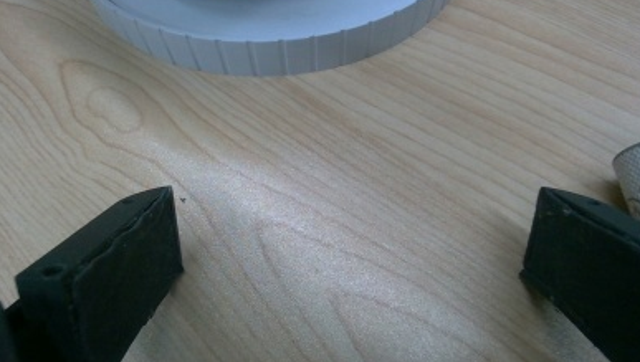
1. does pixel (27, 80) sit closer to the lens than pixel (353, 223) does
no
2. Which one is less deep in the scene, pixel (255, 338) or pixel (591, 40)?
pixel (255, 338)
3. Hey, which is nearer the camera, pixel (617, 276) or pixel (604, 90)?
pixel (617, 276)
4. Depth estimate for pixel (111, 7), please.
119 mm
